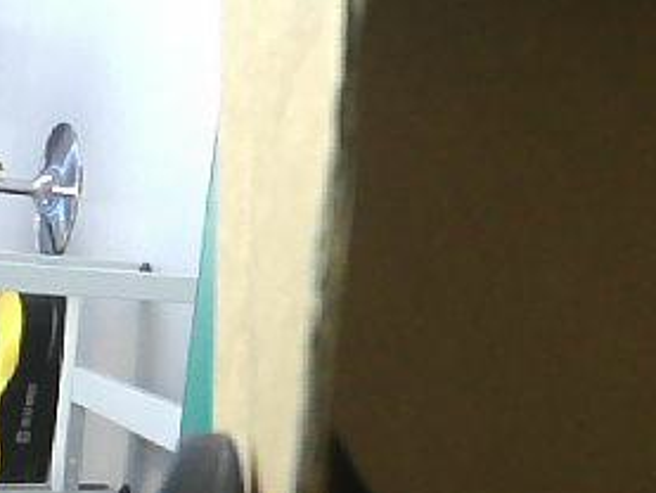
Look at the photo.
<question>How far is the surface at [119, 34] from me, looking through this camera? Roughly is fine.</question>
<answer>11 ft.</answer>
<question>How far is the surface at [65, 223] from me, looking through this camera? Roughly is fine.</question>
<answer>11 ft.</answer>
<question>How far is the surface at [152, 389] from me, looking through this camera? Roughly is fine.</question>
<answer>9 ft.</answer>
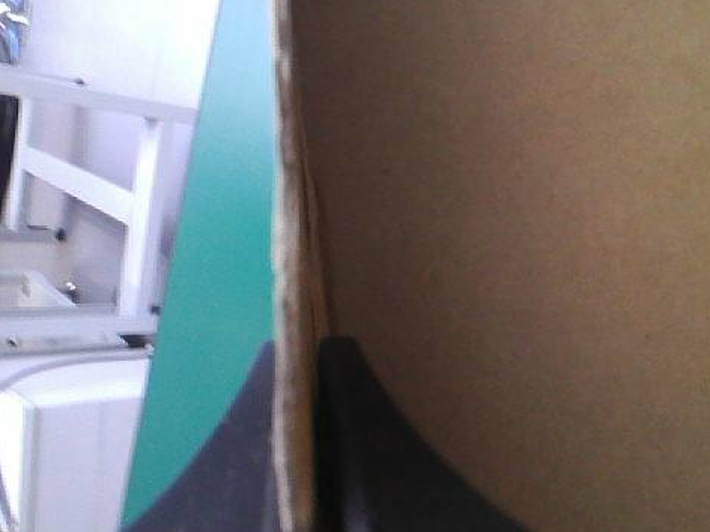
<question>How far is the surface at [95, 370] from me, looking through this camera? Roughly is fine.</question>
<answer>6 ft.</answer>
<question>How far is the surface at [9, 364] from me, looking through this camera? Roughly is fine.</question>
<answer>6 ft.</answer>
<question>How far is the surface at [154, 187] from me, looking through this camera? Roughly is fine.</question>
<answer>7 ft.</answer>
